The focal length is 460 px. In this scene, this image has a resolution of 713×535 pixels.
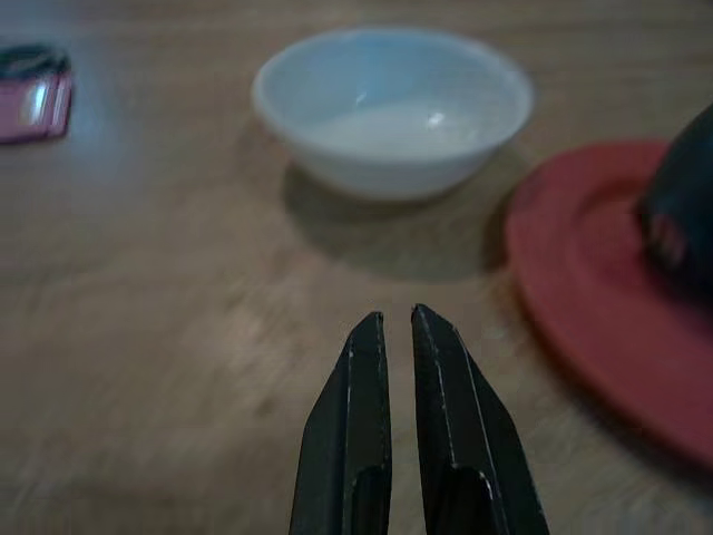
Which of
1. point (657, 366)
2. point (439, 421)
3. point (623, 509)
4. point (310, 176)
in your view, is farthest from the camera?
point (310, 176)

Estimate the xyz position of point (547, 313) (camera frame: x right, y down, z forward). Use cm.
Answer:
(7.7, 1.8, 18.8)

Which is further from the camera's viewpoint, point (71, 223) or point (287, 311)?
point (71, 223)

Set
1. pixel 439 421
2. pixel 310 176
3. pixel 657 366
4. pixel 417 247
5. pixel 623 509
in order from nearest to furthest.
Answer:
pixel 439 421 < pixel 623 509 < pixel 657 366 < pixel 417 247 < pixel 310 176

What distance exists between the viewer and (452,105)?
0.289 metres

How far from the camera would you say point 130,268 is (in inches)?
8.70

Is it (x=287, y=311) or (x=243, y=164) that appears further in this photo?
(x=243, y=164)

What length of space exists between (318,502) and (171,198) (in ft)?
0.759

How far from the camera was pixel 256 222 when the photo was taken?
24.4 centimetres

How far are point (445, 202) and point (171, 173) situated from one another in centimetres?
16.3

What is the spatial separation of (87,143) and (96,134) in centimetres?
1.1

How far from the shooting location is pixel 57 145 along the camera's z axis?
0.296 metres

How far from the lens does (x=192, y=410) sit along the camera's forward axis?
0.559 ft

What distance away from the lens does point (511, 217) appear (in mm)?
228

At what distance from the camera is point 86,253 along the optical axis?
228mm

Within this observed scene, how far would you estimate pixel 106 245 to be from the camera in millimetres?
231

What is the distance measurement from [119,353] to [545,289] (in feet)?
0.593

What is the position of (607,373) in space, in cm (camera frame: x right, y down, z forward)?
(9.2, 3.8, 16.9)

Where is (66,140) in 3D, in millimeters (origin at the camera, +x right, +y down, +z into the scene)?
(-192, -85, 300)

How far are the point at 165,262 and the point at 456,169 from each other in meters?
0.148

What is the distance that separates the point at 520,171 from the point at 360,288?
0.135m

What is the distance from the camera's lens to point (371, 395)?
3.10 inches

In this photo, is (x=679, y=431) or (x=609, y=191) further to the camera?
(x=609, y=191)
